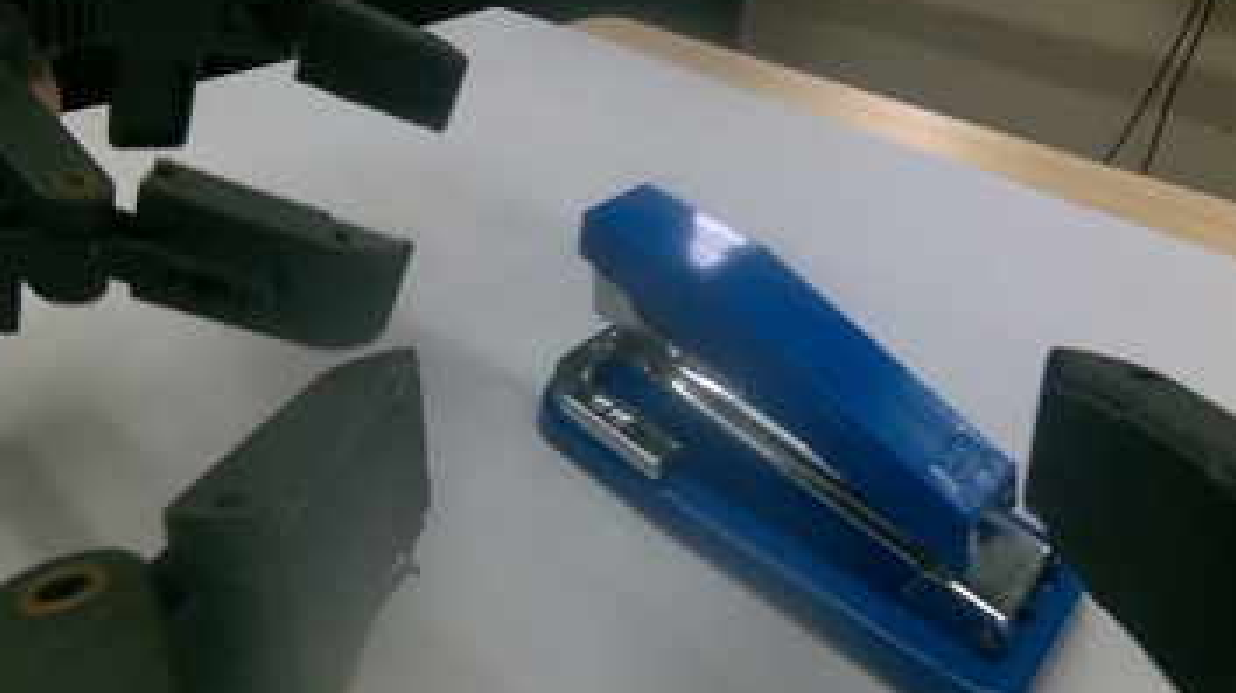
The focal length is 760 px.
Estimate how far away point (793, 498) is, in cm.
16.8
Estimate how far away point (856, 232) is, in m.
0.29
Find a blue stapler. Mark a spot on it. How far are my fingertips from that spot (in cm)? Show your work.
Where the fingertips would meet: pixel (717, 382), depth ≈ 11.2 cm
Blue stapler: pixel (733, 407), depth ≈ 17.7 cm
Forward = object depth − fingertip depth = 17.7 − 11.2 = 6.5 cm
Right of the fingertips ≈ 0.9 cm
Down from the fingertips ≈ 1.0 cm
Distance = √(forward² + right² + down²) = √(6.5² + 0.9² + 1.0²) = 6.6 cm
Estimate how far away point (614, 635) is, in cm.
16.1
